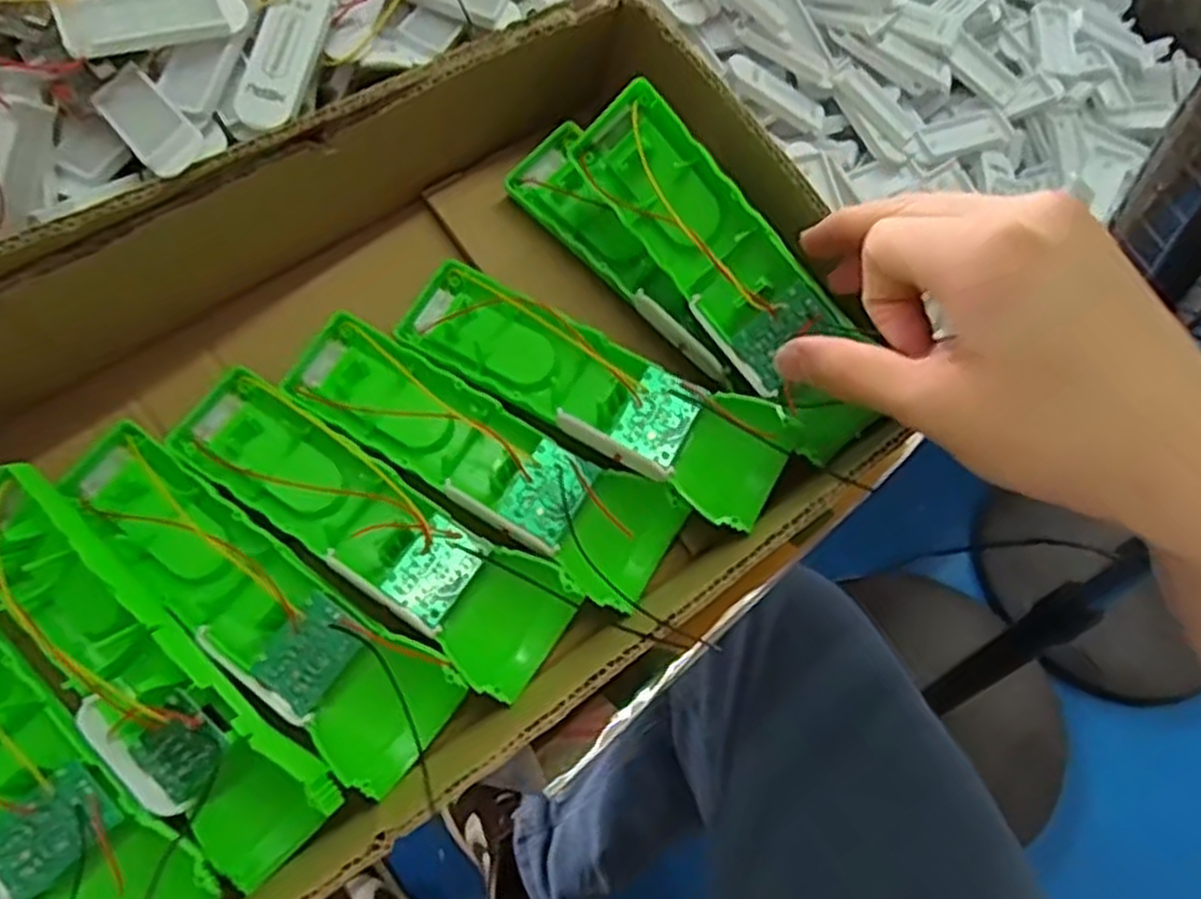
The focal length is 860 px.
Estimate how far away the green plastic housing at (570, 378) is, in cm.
34.1
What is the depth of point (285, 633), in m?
0.29
